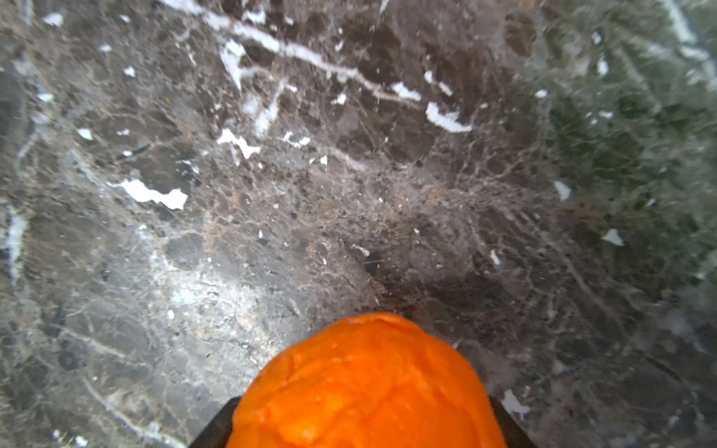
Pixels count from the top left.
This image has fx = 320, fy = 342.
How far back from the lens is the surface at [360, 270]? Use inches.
Roughly 5.6 in.
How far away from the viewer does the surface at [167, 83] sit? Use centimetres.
Roughly 15.0 cm from the viewpoint.
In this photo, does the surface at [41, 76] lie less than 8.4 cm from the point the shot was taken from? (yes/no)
no
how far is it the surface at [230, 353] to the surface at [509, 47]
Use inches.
About 7.0 in.
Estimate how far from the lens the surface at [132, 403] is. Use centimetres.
I'd estimate 14.0 cm.
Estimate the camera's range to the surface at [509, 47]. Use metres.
That's 0.146 m.
